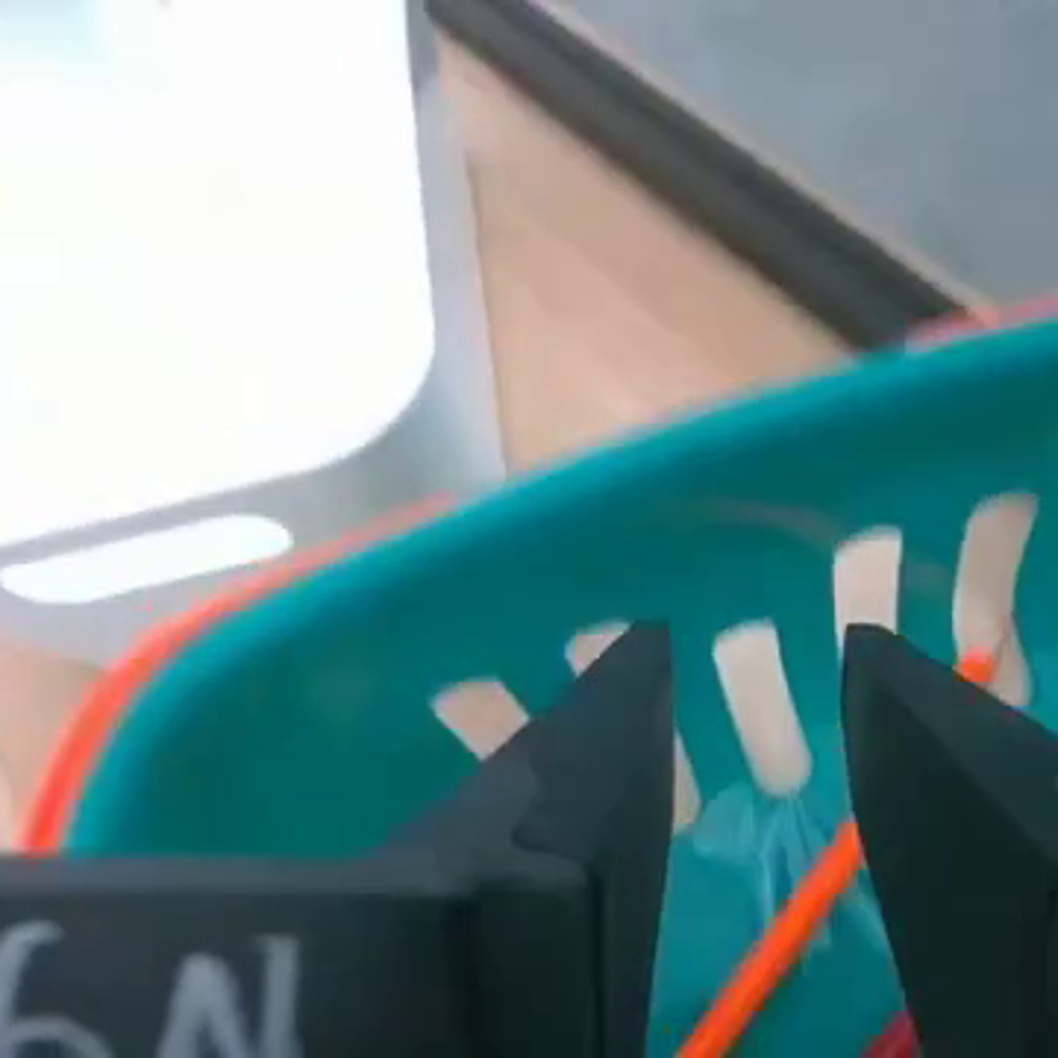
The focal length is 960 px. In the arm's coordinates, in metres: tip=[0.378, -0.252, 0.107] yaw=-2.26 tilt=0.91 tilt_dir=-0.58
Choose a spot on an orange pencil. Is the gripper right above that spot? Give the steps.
Orange pencil: pixel (806, 897)
Going straight down, the gripper lands at: (796, 878)
Error right in the picture ≈ 0.002 m
Error up in the picture ≈ -0.004 m
Picture right, in the arm's axes = (cos(yaw), sin(yaw)) = (cos(-2.26), sin(-2.26)) = (-0.636, -0.772)
Picture up, in the arm's axes = (-sin(yaw), cos(yaw)) = (0.772, -0.636)
Move = error right × picture right + error up × picture up = 0.002 × (-0.636, -0.772) + (-0.004) × (0.772, -0.636) = (-0.004, 0.001) m
Goal = tip + move = (0.378, -0.252) + (-0.004, 0.001) = (0.374, -0.251) m
Length of the move = √((-0.004)² + 0.001²) = 0.004 m
Lined up (within 0.02 m)? 0.004 < 0.02, so yes
